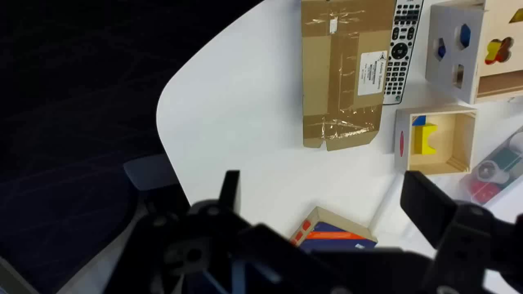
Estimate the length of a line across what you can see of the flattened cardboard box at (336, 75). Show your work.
Real size ≈ 15.6 cm
Endpoints: (302, 75), (385, 75)
Size in pixels = 385 − 302 = 83 px
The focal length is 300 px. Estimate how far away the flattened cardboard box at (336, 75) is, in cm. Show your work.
Distance = focal length × real size / size in pixels = 300 × 15.6 / 83 = 56.4 cm
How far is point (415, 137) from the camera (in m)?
0.639
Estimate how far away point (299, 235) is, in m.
0.750
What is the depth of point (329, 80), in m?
0.531
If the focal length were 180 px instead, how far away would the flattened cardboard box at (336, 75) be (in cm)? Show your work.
Distance = focal length × real size / size in pixels = 180 × 15.6 / 83 = 33.8 cm
